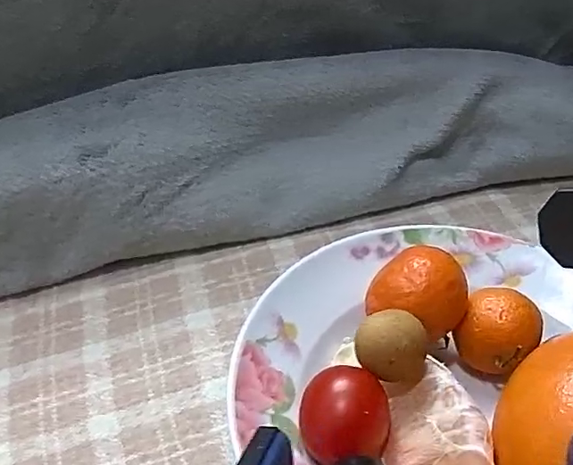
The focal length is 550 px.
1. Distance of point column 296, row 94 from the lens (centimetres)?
about 28.5 cm
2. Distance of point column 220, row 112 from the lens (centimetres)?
about 27.4 cm
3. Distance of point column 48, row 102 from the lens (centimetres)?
about 26.4 cm
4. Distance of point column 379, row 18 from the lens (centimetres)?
about 30.4 cm
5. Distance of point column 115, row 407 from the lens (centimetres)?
about 20.9 cm
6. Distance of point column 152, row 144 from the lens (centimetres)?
about 25.8 cm
